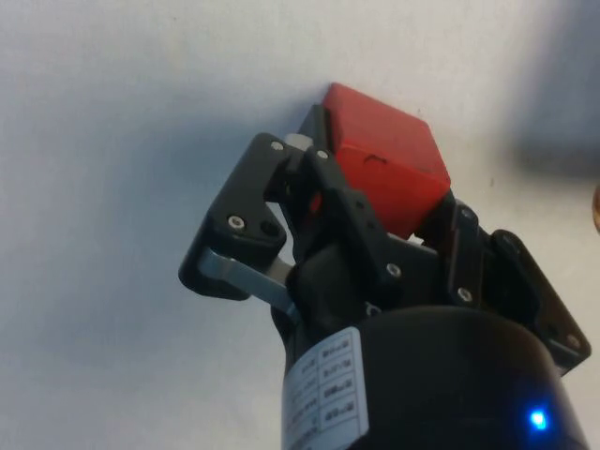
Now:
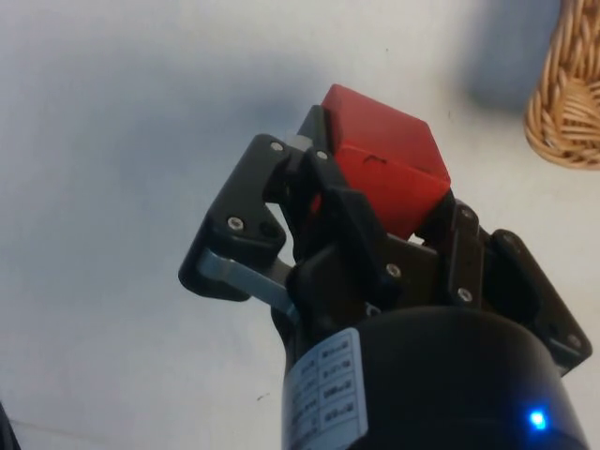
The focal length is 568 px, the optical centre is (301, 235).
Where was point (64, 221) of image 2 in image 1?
[41, 299]
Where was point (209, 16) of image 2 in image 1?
[207, 76]
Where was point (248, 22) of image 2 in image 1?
[255, 82]
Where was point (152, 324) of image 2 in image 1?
[145, 404]
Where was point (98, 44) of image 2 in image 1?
[75, 108]
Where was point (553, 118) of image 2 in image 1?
out of view
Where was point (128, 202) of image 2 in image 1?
[115, 279]
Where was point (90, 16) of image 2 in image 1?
[64, 77]
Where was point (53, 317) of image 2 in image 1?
[34, 397]
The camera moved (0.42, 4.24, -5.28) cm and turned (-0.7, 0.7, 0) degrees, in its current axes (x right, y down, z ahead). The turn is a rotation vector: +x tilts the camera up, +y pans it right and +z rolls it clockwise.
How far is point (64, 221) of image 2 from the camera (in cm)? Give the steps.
Same point in image 1: (41, 299)
Lens distortion: small
Corrected for the turn = (41, 299) rotated by (0.7, -0.7, 0) degrees = (33, 292)
Shift in y = 292 − 221 = 71 px
Pixels from centre = 292 − 235 = 57 px
Depth = (focal length × move down − pixels from centre × move ahead) ÷ shift = (568 × 4.24 − 57 × (-5.28)) ÷ 71 = (2408.32 − (-300.96)) ÷ 71 = 2709.28 ÷ 71 = 38.2 cm
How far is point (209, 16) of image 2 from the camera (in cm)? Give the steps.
Same point in image 1: (207, 76)
Lens distortion: small
Corrected for the turn = (207, 76) rotated by (0.7, -0.7, 0) degrees = (200, 68)
Shift in y = 68 − 16 = 52 px
Pixels from centre = 68 − 235 = -167 px
Depth = (focal length × move down − pixels from centre × move ahead) ÷ shift = (568 × 4.24 − (-167) × (-5.28)) ÷ 52 = (2408.32 − 881.76) ÷ 52 = 1526.56 ÷ 52 = 29.4 cm
